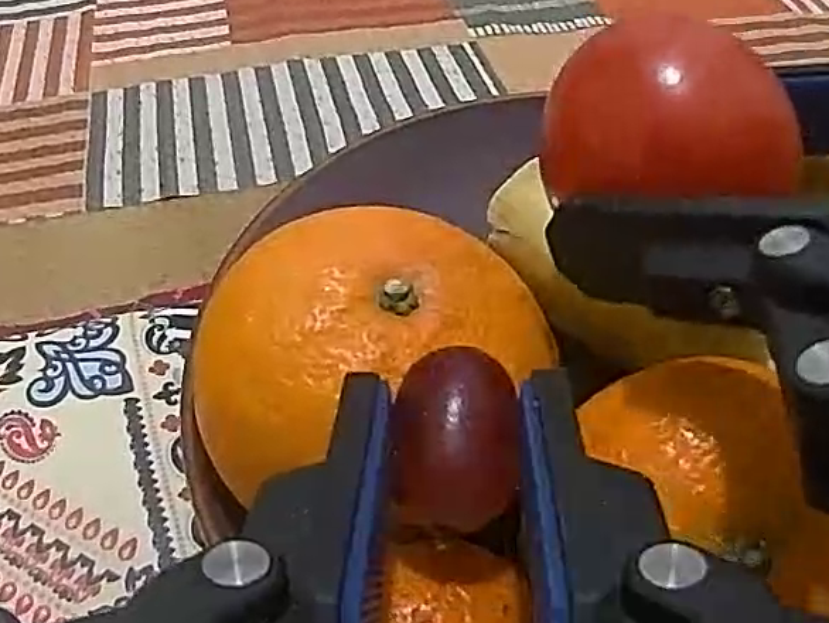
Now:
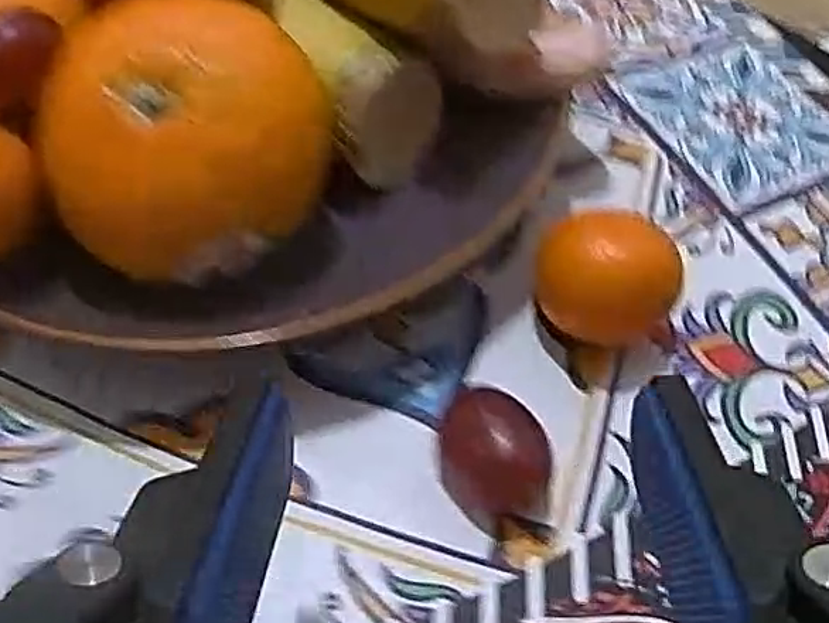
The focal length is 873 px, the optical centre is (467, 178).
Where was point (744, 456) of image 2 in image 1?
out of view
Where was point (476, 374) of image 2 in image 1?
out of view
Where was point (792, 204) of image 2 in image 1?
out of view
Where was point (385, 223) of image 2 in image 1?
out of view
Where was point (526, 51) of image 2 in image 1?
out of view
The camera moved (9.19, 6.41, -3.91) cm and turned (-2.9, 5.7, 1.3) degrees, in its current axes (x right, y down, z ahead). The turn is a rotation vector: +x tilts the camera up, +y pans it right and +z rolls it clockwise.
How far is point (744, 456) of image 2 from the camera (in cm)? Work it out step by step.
In image 1: out of view, so can't triangulate
Depth ≈ 18.3 cm
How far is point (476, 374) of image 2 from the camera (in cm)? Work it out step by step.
In image 1: out of view, so can't triangulate
Depth ≈ 19.2 cm
